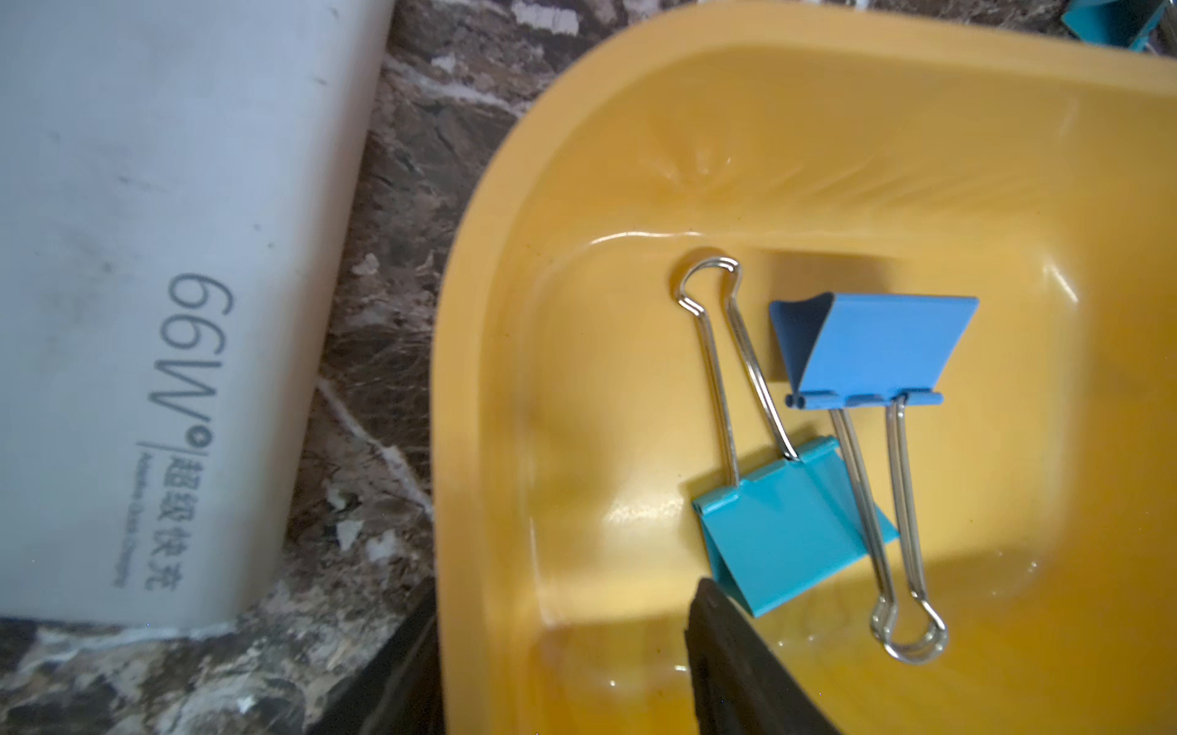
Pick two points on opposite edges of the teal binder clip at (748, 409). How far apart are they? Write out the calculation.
Physical size ≈ 9.7 cm
Endpoints: (706, 259), (800, 592)
Apparent size = √((800 − 706)² + (592 − 259)²) = 346 px
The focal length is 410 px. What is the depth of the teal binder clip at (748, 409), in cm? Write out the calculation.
Distance = focal length × physical size / apparent size = 410 × 9.7 / 346 = 11.5 cm
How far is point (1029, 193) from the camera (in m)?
0.119
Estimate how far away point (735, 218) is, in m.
0.121
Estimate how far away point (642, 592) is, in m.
0.127
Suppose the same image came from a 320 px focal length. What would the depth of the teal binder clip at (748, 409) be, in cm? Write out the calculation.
Distance = focal length × physical size / apparent size = 320 × 9.7 / 346 = 9.0 cm
